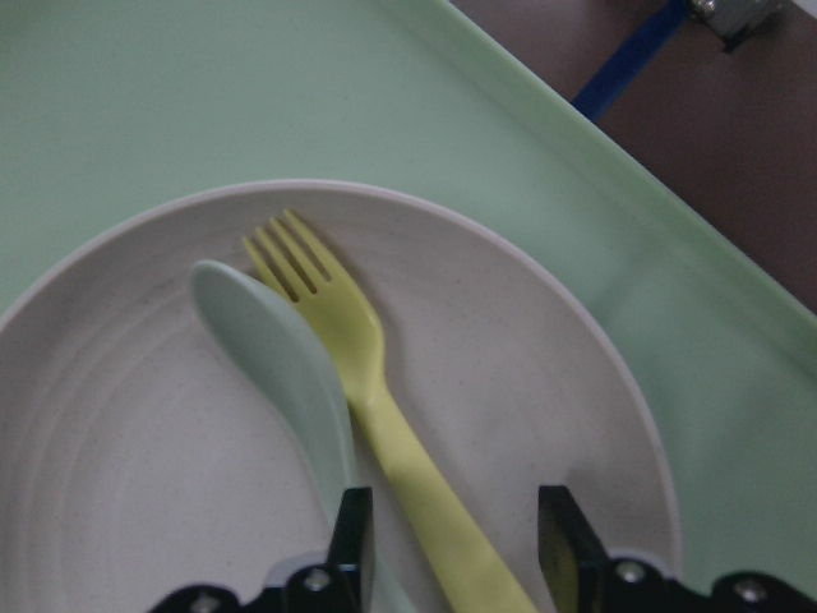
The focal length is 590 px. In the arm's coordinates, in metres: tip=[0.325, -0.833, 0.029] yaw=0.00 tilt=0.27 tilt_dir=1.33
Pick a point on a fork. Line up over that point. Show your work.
Fork: at (478, 581)
Spot straight below the gripper: (449, 514)
Error right in the picture ≈ 0.007 m
Error up in the picture ≈ -0.019 m
Picture right, in the arm's axes = (cos(yaw), sin(yaw)) = (cos(0.00), sin(0.00)) = (1.000, 0.000)
Picture up, in the arm's axes = (-sin(yaw), cos(yaw)) = (0.000, 1.000)
Move = error right * picture right + error up * picture up = 0.007 * (1.000, 0.000) + (-0.019) * (0.000, 1.000) = (0.007, -0.019) m
New position = tip + move = (0.325, -0.833) + (0.007, -0.019) = (0.332, -0.852) m
Distance to move = sqrt(0.007^2 + (-0.019)^2) = 0.02025 m
Lined up before moving (within 0.02 m)? 0.02025 >= 0.02, so no
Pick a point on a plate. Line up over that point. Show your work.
Plate: at (155, 478)
Spot straight below the gripper: (449, 514)
Error right in the picture ≈ -0.089 m
Error up in the picture ≈ 0.010 m
Picture right, in the arm's axes = (cos(yaw), sin(yaw)) = (cos(0.00), sin(0.00)) = (1.000, 0.000)
Picture up, in the arm's axes = (-sin(yaw), cos(yaw)) = (0.000, 1.000)
Move = error right * picture right + error up * picture up = -0.089 * (1.000, 0.000) + 0.010 * (0.000, 1.000) = (-0.089, 0.010) m
New position = tip + move = (0.325, -0.833) + (-0.089, 0.010) = (0.236, -0.823) m
Distance to move = sqrt((-0.089)^2 + 0.010^2) = 0.090 m
Lined up before moving (within 0.02 m)? 0.090 >= 0.02, so no
